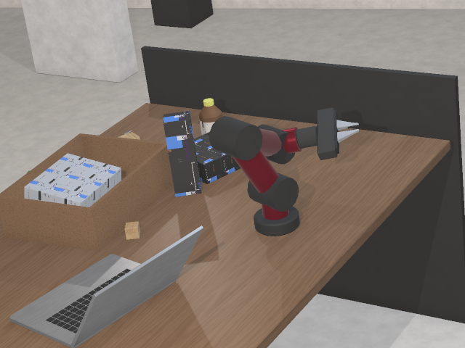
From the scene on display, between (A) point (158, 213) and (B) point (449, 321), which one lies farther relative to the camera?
(B) point (449, 321)

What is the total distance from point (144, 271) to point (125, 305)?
0.13 metres

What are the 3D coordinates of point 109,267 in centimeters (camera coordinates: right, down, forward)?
(-30.2, 22.9, 306.1)

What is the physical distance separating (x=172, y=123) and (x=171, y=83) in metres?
0.70

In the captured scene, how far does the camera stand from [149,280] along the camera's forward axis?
282.2cm

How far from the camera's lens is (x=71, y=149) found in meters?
3.51

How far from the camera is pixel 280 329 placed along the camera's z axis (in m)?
2.77

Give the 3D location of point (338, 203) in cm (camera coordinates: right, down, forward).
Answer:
(27.4, 7.6, 323.6)

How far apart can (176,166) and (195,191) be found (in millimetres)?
89

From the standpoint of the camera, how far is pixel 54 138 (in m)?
5.47

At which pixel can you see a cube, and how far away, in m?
[132,230], 3.189 m

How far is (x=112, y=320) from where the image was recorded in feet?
9.33

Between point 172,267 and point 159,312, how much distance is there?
10.9 centimetres

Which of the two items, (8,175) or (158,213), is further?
(8,175)

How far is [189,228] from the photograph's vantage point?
3.22m

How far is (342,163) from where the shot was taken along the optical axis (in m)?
3.44

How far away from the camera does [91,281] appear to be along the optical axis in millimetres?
3007

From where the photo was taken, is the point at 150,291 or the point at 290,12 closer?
the point at 150,291
